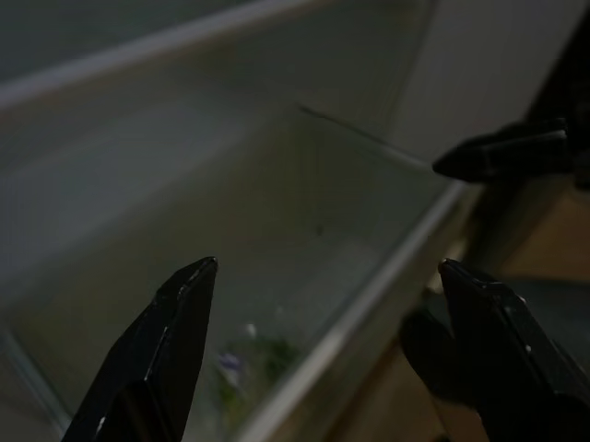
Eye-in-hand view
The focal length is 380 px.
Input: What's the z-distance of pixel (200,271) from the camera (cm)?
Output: Depth: 9.6 cm.
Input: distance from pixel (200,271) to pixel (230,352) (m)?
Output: Roughly 0.419 m in a straight line.
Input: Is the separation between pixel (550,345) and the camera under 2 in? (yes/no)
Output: no
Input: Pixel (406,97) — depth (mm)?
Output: I'd say 447 mm.
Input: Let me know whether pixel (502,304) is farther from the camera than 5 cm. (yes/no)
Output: yes
